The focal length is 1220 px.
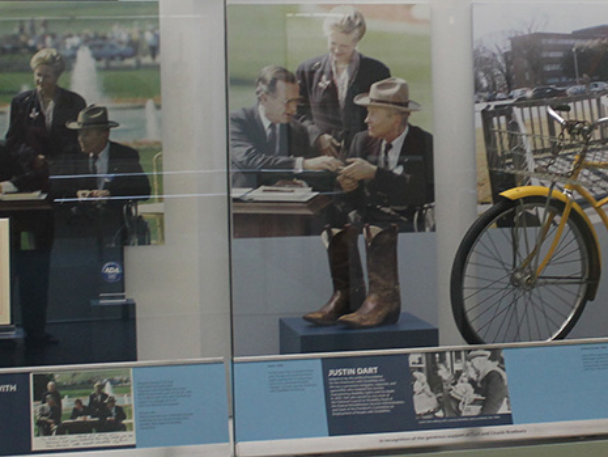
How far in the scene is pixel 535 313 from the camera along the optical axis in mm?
3875

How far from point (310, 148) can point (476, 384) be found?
2.81 ft

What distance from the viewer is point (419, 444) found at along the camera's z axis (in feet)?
11.6

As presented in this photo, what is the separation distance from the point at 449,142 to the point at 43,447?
1.47 metres

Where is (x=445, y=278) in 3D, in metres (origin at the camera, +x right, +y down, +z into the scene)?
(0.44, 0.16, 3.84)

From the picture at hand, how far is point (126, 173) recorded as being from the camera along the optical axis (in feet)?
11.7

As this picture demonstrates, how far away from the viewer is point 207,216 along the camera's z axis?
3.58 meters

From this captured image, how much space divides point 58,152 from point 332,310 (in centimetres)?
92

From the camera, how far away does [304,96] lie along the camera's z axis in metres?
3.65

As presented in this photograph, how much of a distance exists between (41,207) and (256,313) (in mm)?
674

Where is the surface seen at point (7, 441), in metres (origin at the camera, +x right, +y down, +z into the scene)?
(-0.79, 0.57, 3.51)

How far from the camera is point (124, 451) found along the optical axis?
11.5ft

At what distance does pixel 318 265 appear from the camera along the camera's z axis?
147 inches

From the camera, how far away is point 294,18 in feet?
11.9

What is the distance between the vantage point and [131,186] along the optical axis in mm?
3571

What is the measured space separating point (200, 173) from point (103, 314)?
19.1 inches

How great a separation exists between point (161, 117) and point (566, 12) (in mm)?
1307

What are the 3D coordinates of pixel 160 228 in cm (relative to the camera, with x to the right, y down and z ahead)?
(-40, 0, 359)
